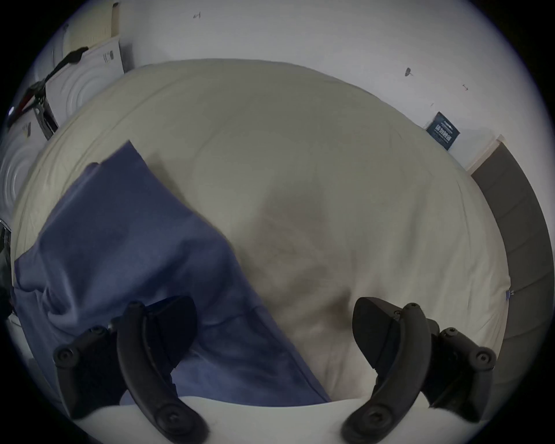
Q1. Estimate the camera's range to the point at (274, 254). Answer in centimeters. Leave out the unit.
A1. 10.5

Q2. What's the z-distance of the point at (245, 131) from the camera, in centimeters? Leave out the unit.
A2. 15.8

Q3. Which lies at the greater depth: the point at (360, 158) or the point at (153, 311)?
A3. point at (360, 158)

